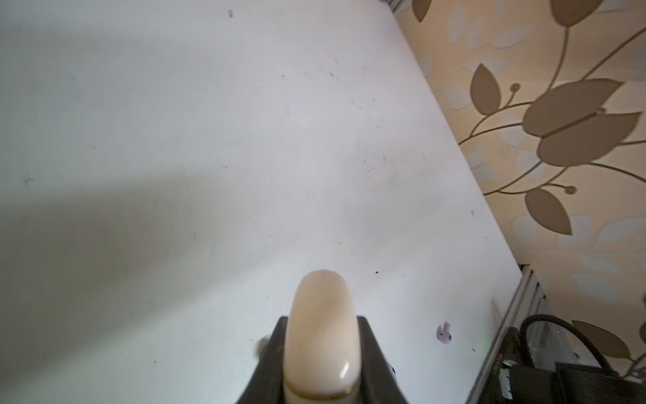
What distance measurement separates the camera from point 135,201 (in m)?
0.183

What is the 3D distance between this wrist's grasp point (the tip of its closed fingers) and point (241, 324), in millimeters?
132

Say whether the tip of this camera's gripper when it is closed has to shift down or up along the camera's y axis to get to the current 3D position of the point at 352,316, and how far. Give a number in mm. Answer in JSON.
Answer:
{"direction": "up", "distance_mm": 18}

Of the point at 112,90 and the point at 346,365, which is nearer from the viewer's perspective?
the point at 346,365

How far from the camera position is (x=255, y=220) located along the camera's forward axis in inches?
9.03

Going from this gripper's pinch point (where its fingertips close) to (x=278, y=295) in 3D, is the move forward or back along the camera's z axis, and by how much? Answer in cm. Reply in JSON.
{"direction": "forward", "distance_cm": 12.4}

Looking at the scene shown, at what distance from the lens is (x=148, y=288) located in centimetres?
17.0

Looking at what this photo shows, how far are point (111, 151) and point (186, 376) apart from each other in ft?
0.579

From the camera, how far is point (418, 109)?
0.493 m

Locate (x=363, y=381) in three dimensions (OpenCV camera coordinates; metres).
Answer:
(0.012, 0.050, 0.067)

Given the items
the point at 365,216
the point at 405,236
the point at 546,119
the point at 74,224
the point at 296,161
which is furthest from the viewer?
the point at 546,119

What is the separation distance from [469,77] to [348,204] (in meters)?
0.503

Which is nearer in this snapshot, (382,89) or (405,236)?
(405,236)

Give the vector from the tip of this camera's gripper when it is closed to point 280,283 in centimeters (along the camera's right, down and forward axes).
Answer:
(-4.1, 2.5, 12.9)

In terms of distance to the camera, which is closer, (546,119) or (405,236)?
(405,236)

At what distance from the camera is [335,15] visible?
433 millimetres

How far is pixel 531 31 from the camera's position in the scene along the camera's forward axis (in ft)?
1.500

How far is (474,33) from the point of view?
20.65 inches

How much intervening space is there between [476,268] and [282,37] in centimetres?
49.7

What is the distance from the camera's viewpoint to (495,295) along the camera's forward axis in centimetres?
42.5

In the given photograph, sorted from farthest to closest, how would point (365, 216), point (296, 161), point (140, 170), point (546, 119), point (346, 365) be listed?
point (546, 119) → point (365, 216) → point (296, 161) → point (140, 170) → point (346, 365)

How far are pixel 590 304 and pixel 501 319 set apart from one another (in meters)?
0.268

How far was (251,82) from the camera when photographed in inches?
11.05

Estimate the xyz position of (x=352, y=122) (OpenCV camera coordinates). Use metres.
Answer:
(0.046, -0.117, 0.359)

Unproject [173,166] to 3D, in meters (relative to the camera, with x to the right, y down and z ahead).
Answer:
(-0.137, -0.030, 0.205)

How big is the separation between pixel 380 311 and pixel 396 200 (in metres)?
0.159

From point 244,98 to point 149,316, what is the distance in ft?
0.729
